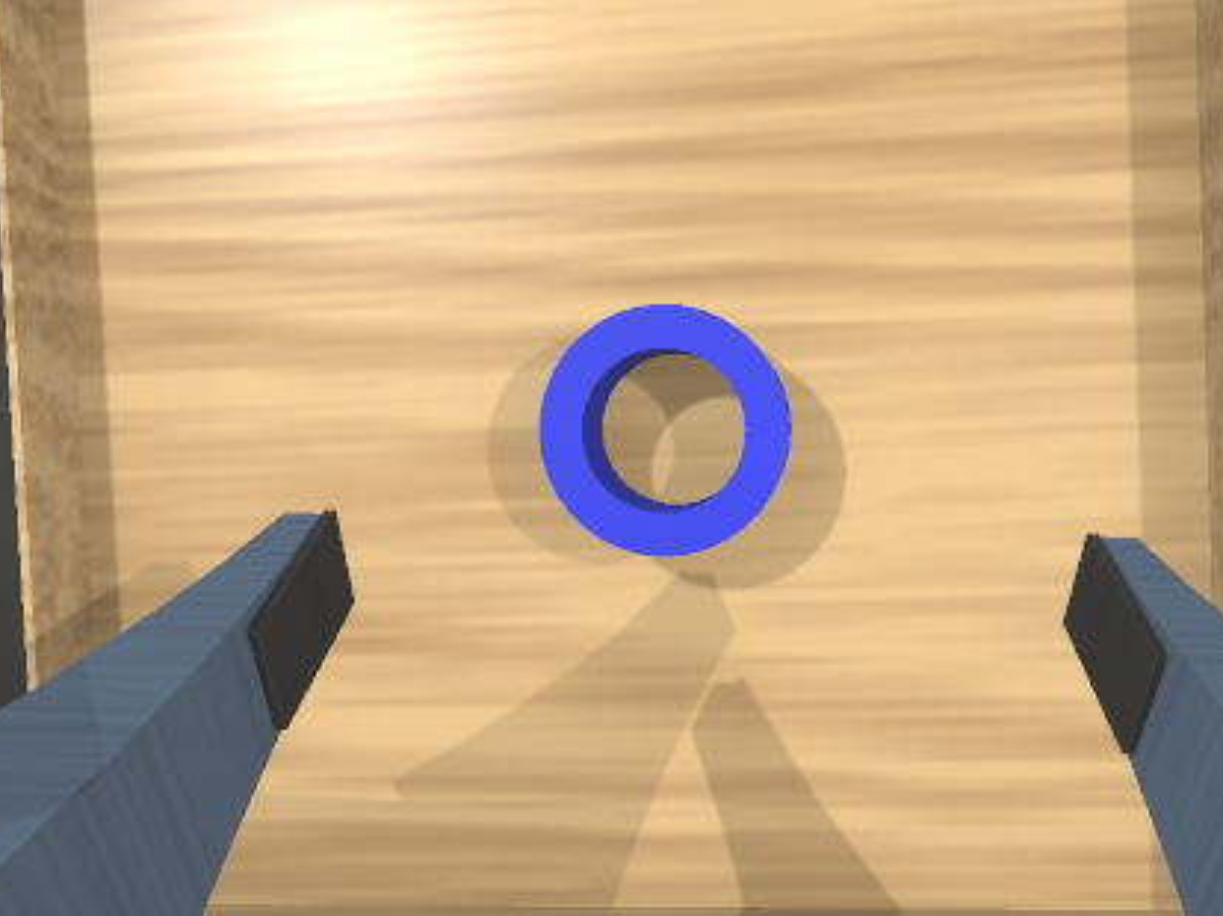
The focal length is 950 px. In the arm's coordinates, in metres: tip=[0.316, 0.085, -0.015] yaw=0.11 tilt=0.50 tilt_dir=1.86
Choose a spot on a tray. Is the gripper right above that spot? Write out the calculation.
Tray: pixel (559, 146)
Spot straight below the gripper: (739, 521)
Offset right in the picture: about -0.042 m
Offset up in the picture: about 0.077 m
Picture right, in the arm's axes = (cos(yaw), sin(yaw)) = (cos(0.11), sin(0.11)) = (0.994, 0.110)
Picture up, in the arm's axes = (-sin(yaw), cos(yaw)) = (-0.110, 0.994)
Move = offset right * picture right + offset up * picture up = -0.042 * (0.994, 0.110) + 0.077 * (-0.110, 0.994) = (-0.050, 0.072) m
New position = tip + move = (0.316, 0.085) + (-0.050, 0.072) = (0.266, 0.157) m
Length of the move = sqrt((-0.050)^2 + 0.072^2) = 0.088 m
Lined up (within 0.02 m)? 0.088 >= 0.02, so no
